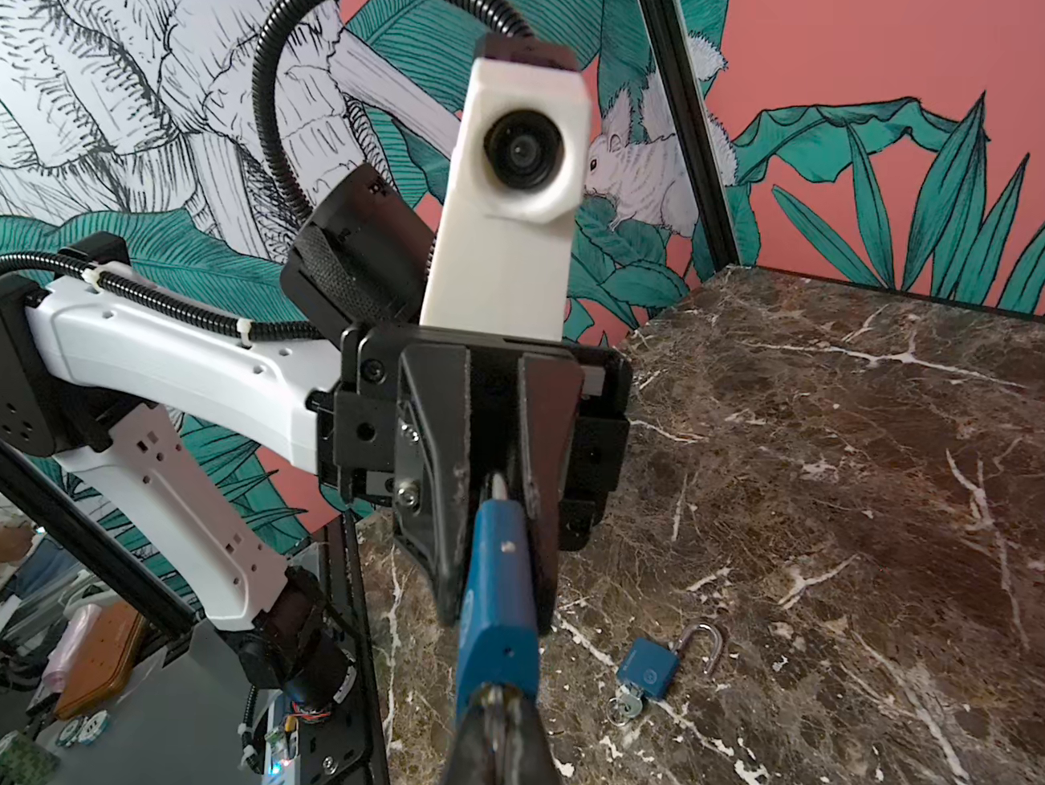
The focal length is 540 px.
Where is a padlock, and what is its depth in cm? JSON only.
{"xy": [500, 582], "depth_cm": 9.8}
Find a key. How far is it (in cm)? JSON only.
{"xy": [492, 696], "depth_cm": 8.8}
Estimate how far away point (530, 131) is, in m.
0.145
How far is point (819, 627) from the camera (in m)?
0.393
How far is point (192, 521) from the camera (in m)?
0.428
